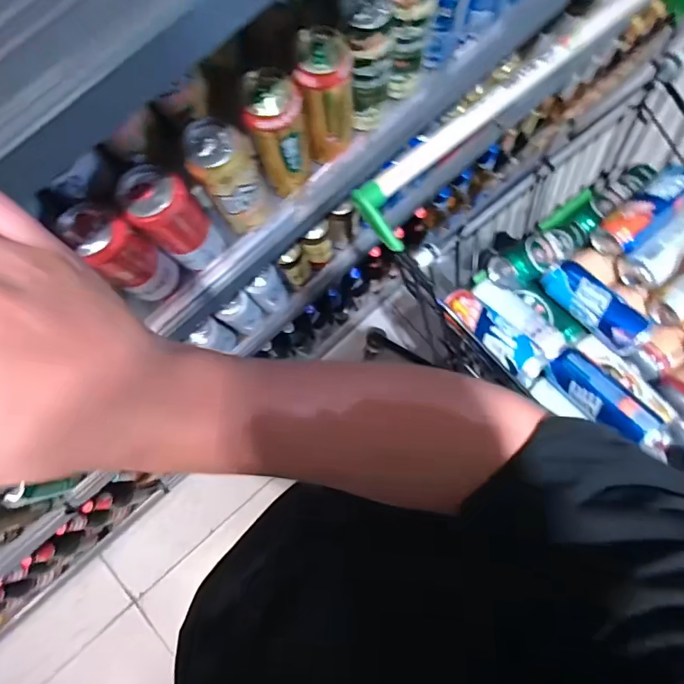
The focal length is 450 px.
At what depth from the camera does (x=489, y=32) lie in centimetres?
61.3

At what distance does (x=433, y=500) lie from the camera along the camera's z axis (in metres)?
0.250

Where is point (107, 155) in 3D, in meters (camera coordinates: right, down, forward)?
(-0.248, -0.198, 0.478)

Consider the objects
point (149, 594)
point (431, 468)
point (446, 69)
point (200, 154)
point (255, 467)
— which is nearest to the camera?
point (255, 467)

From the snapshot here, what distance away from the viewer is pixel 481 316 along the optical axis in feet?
2.269

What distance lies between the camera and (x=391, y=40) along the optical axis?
19.43 inches

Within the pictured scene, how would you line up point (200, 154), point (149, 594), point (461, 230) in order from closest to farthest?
1. point (200, 154)
2. point (461, 230)
3. point (149, 594)

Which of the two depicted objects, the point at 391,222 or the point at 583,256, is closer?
the point at 583,256

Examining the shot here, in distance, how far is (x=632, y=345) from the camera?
663mm

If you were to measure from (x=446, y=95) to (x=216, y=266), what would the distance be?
411 mm

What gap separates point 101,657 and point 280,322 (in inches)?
51.41

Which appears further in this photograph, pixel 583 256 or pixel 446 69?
pixel 583 256

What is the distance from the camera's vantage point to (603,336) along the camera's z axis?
2.261ft

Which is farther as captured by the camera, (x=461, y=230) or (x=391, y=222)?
(x=461, y=230)

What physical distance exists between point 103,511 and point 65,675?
74.5cm

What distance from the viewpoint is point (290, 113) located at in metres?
0.460

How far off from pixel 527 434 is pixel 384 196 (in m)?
0.386

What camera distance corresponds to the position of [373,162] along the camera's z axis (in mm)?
631

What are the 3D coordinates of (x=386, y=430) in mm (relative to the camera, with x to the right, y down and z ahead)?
(24, 47, 242)

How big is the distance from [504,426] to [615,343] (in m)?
0.544

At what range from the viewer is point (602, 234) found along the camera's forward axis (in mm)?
730

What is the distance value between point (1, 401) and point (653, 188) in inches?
34.39

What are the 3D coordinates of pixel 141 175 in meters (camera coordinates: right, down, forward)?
(-0.199, -0.165, 0.447)
